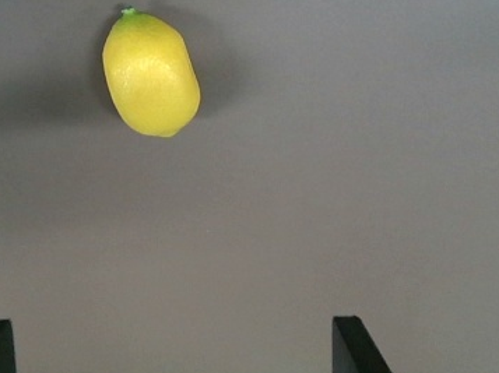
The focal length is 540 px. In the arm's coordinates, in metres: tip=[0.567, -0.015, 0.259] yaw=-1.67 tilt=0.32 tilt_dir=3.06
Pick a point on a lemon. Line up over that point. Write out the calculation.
Lemon: pixel (148, 73)
Going straight down, the gripper lands at: (187, 80)
Error right in the picture ~ -0.024 m
Error up in the picture ~ 0.009 m
Picture right, in the arm's axes = (cos(yaw), sin(yaw)) = (cos(-1.67), sin(-1.67)) = (-0.099, -0.995)
Picture up, in the arm's axes = (-sin(yaw), cos(yaw)) = (0.995, -0.099)
Move = error right * picture right + error up * picture up = -0.024 * (-0.099, -0.995) + 0.009 * (0.995, -0.099) = (0.011, 0.023) m
Goal = tip + move = (0.567, -0.015) + (0.011, 0.023) = (0.578, 0.008) m
Distance to move = sqrt(0.011**2 + 0.023**2) = 0.025 m
Lined up before moving (within 0.02 m)? 0.025 >= 0.02, so no
